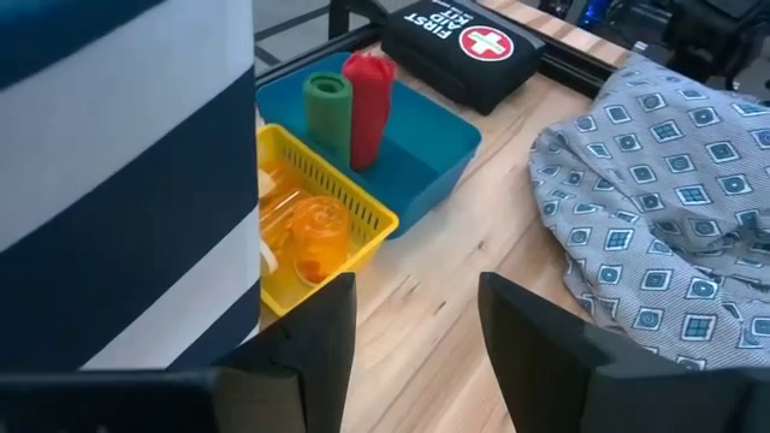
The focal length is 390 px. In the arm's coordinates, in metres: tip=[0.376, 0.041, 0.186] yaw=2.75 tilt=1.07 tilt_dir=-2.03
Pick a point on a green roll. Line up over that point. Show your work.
Green roll: at (325, 107)
Spot straight below the gripper: below the image
Offset right in the image ≈ -0.050 m
Offset up in the image ≈ 0.214 m
Image right, in the arm's axes = (cos(yaw), sin(yaw)) = (cos(2.75), sin(2.75)) = (-0.924, 0.382)
Image up, in the arm's axes = (-sin(yaw), cos(yaw)) = (-0.382, -0.924)
Move = offset right × image right + offset up × image up = -0.050 × (-0.924, 0.382) + 0.214 × (-0.382, -0.924) = (-0.036, -0.217) m
Target = tip + move = (0.376, 0.041) + (-0.036, -0.217) = (0.340, -0.176) m
Distance to move = √((-0.036)² + (-0.217)²) = 0.220 m
Lined up to begin with (within 0.02 m)? 0.220 ≥ 0.02, so no
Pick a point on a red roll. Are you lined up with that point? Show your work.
Red roll: at (369, 107)
Spot straight below the gripper: below the image
Offset right in the image ≈ -0.014 m
Offset up in the image ≈ 0.243 m
Image right, in the arm's axes = (cos(yaw), sin(yaw)) = (cos(2.75), sin(2.75)) = (-0.924, 0.382)
Image up, in the arm's axes = (-sin(yaw), cos(yaw)) = (-0.382, -0.924)
Move = offset right × image right + offset up × image up = -0.014 × (-0.924, 0.382) + 0.243 × (-0.382, -0.924) = (-0.080, -0.230) m
Target = tip + move = (0.376, 0.041) + (-0.080, -0.230) = (0.296, -0.189) m
Distance to move = √((-0.080)² + (-0.230)²) = 0.244 m
Lined up (within 0.02 m)? 0.244 ≥ 0.02, so no
